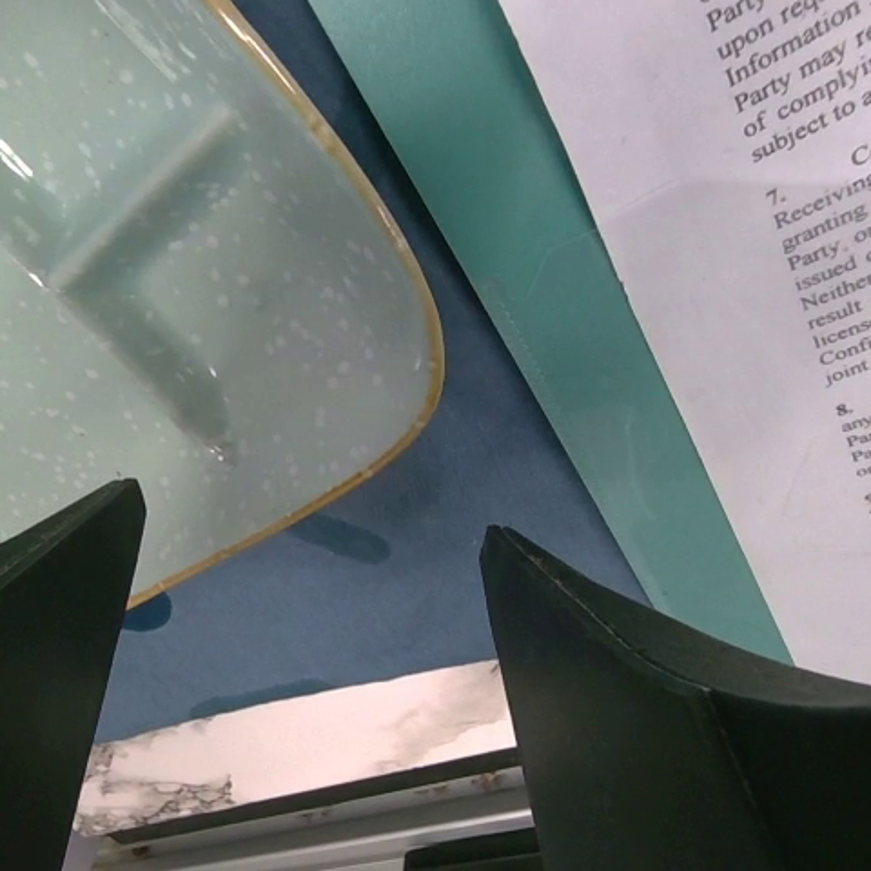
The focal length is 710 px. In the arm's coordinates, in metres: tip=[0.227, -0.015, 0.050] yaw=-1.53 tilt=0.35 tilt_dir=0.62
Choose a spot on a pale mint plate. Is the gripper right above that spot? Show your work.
Pale mint plate: at (66, 249)
Spot straight below the gripper: (307, 514)
Gap right in the picture ≈ -0.052 m
Gap up in the picture ≈ 0.051 m
Picture right, in the arm's axes = (cos(yaw), sin(yaw)) = (cos(-1.53), sin(-1.53)) = (0.041, -0.999)
Picture up, in the arm's axes = (-sin(yaw), cos(yaw)) = (0.999, 0.041)
Move = gap right * picture right + gap up * picture up = -0.052 * (0.041, -0.999) + 0.051 * (0.999, 0.041) = (0.049, 0.054) m
Goal = tip + move = (0.227, -0.015) + (0.049, 0.054) = (0.276, 0.039) m
Length of the move = sqrt(0.049^2 + 0.054^2) = 0.073 m
Lined up (within 0.02 m)? 0.073 >= 0.02, so no
